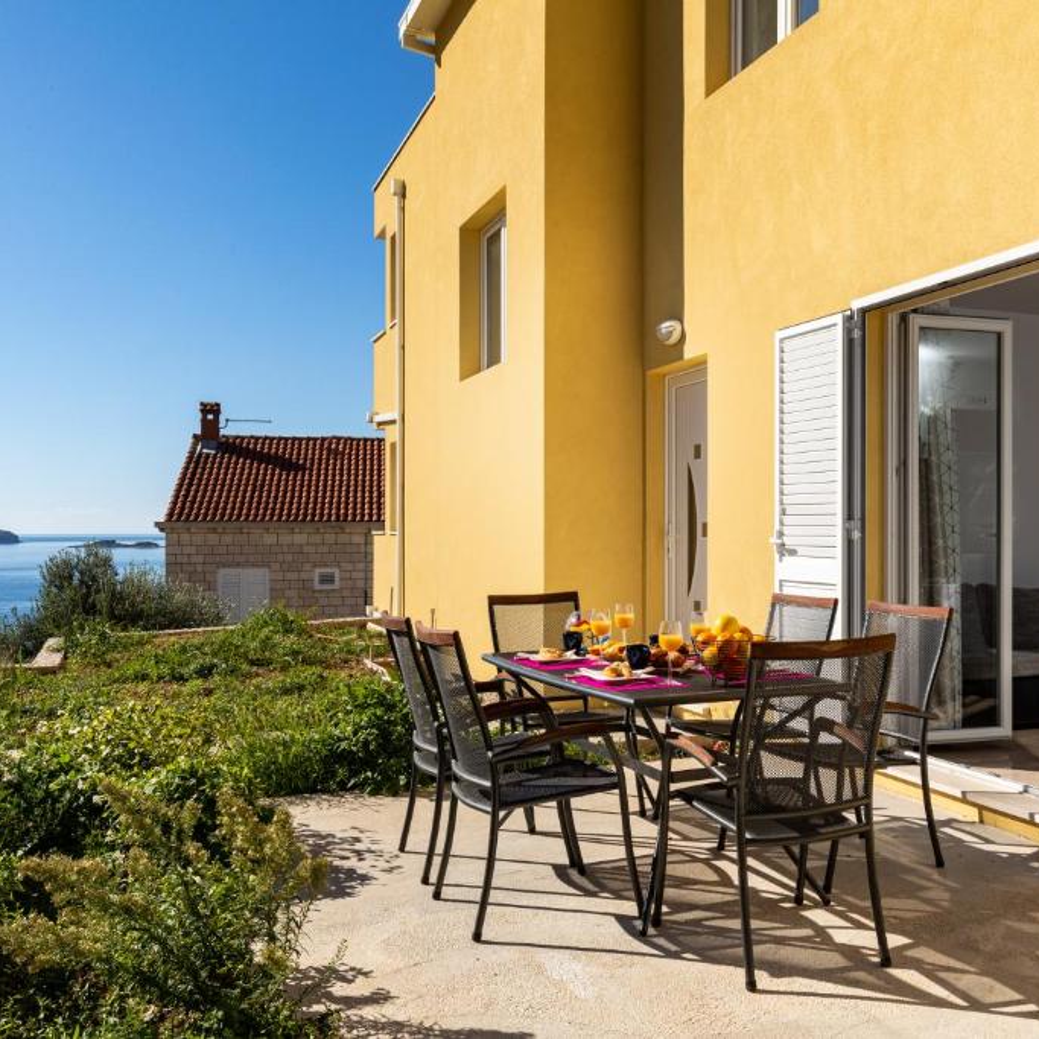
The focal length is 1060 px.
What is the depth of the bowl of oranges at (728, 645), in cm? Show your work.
Opposite edges: (691, 639), (764, 639)
Actual size ≈ 27.5 cm
Size in the image = 764 − 691 = 73 px
Distance = focal length × actual size / size in the image = 1060 × 27.5 / 73 = 399.3 cm
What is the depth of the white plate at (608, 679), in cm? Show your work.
Opposite edges: (574, 675), (655, 682)
Actual size ≈ 31.6 cm
Size in the image = √((655 − 574)² + (682 − 675)²) = 81 px
Distance = focal length × actual size / size in the image = 1060 × 31.6 / 81 = 413.5 cm
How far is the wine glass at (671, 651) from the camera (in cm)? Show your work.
Opposite edges: (664, 623), (680, 670)
Actual size ≈ 19.5 cm
Size in the image = √((680 − 664)² + (670 − 623)²) = 50 px
Distance = focal length × actual size / size in the image = 1060 × 19.5 / 50 = 413.4 cm
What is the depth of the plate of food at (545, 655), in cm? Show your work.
Opposite edges: (517, 658), (565, 652)
Actual size ≈ 21.8 cm
Size in the image = √((565 − 517)² + (658 − 652)²) = 48 px
Distance = focal length × actual size / size in the image = 1060 × 21.8 / 48 = 481.4 cm
